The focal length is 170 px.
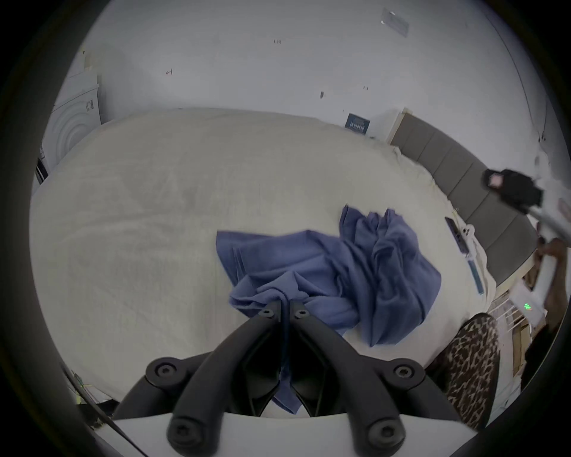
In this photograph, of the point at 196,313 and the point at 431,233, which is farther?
the point at 431,233

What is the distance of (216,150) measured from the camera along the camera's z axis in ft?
1.255

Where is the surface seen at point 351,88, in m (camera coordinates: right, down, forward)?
(0.419, -0.903, 0.778)

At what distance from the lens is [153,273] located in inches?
6.77

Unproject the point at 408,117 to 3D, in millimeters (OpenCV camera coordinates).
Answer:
(831, -757, 779)

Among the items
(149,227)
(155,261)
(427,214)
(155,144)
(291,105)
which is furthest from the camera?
(291,105)

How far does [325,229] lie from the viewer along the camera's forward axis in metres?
0.290

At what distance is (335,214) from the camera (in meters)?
0.322

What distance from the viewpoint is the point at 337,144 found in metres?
0.604

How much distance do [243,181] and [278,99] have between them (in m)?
0.866

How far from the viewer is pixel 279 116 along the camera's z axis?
2.524 feet

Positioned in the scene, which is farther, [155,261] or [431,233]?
[431,233]

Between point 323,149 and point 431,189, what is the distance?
1.894 feet

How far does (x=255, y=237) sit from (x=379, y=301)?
0.187 metres

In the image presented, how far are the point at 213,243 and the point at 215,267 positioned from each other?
0.120 ft

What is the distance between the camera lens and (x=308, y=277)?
0.194 meters

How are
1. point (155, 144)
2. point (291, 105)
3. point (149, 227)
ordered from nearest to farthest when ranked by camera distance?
point (149, 227), point (155, 144), point (291, 105)

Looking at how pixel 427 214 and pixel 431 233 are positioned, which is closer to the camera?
pixel 431 233

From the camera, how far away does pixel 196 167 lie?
0.322m

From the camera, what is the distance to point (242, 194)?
0.976 feet

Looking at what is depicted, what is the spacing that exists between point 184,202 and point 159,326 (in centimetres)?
20.0

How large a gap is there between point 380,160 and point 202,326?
31.44 inches

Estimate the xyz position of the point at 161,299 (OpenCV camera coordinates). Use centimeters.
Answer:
(-15.1, 8.5, 15.6)
